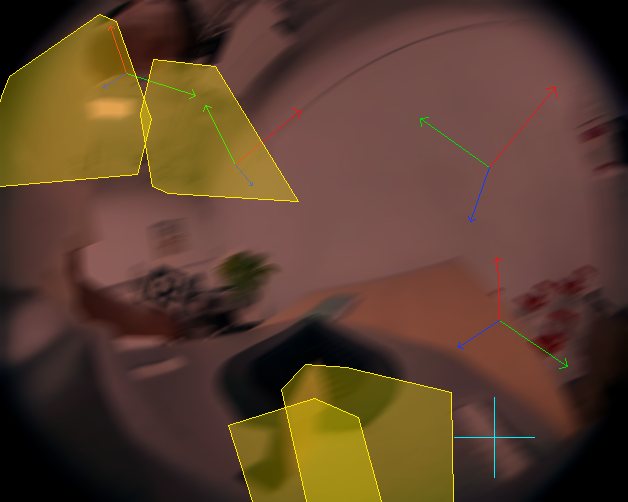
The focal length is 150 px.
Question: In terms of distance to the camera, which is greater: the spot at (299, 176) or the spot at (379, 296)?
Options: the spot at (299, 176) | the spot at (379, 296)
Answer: the spot at (299, 176)

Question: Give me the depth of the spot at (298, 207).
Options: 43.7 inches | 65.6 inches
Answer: 43.7 inches

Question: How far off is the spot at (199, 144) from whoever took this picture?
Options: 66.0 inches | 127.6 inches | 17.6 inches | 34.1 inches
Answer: 66.0 inches

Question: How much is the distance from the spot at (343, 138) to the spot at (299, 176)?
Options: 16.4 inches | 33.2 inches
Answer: 16.4 inches

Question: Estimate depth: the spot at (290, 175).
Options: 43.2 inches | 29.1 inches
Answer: 43.2 inches

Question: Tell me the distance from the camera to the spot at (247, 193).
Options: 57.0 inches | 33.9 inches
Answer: 57.0 inches

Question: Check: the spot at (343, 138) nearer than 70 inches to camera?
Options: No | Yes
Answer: Yes

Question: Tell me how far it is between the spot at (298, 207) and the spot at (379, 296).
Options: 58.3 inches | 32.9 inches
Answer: 32.9 inches

